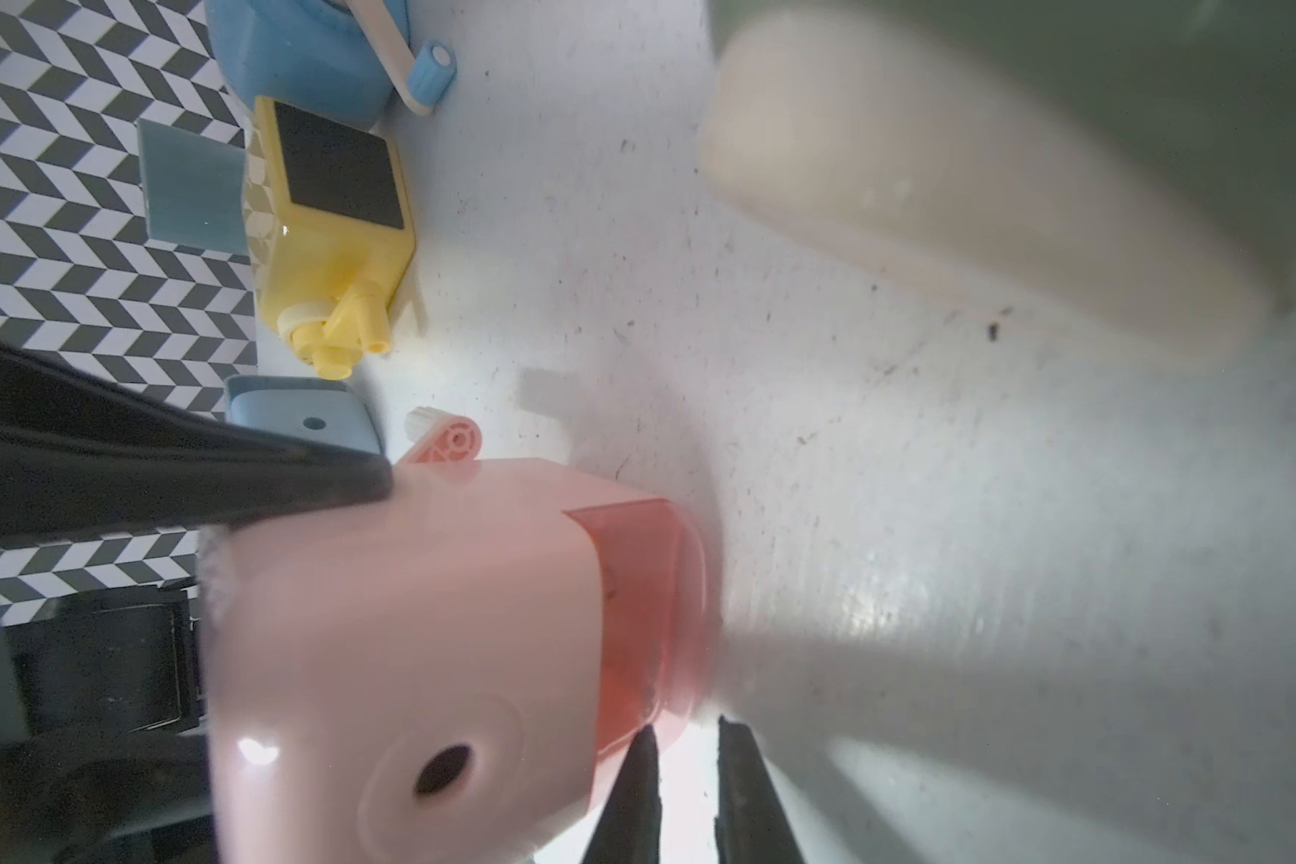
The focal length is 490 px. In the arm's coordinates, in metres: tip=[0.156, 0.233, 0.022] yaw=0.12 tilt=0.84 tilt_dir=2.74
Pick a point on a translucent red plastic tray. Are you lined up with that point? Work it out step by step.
Translucent red plastic tray: pixel (635, 607)
Where the gripper would land if lowered vertically: (723, 708)
Error right in the picture ≈ -0.009 m
Error up in the picture ≈ 0.022 m
Picture right, in the arm's axes = (cos(yaw), sin(yaw)) = (cos(0.12), sin(0.12)) = (0.993, 0.120)
Picture up, in the arm's axes = (-sin(yaw), cos(yaw)) = (-0.120, 0.993)
Move = error right · picture right + error up · picture up = -0.009 · (0.993, 0.120) + 0.022 · (-0.120, 0.993) = (-0.012, 0.021) m
Goal = tip + move = (0.156, 0.233) + (-0.012, 0.021) = (0.144, 0.254) m
Length of the move = √((-0.012)² + 0.021²) = 0.024 m
Lined up (within 0.02 m)? 0.024 ≥ 0.02, so no
